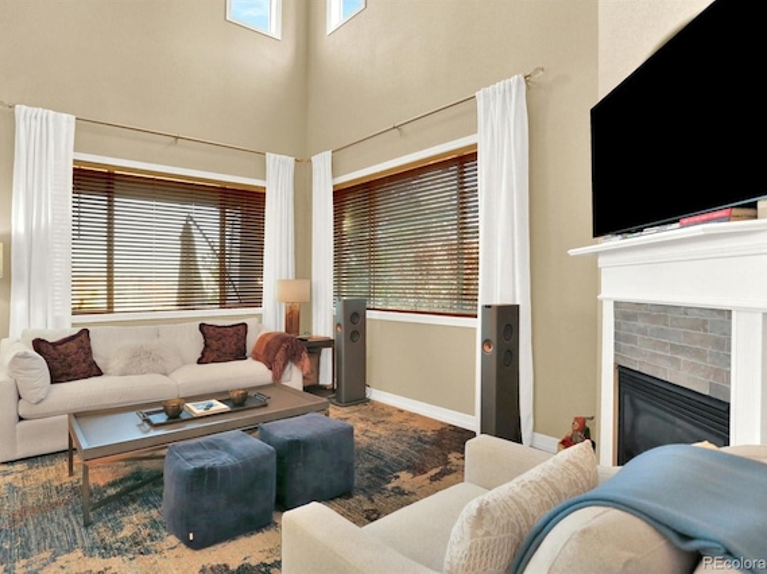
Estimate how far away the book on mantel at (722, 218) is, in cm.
175.2
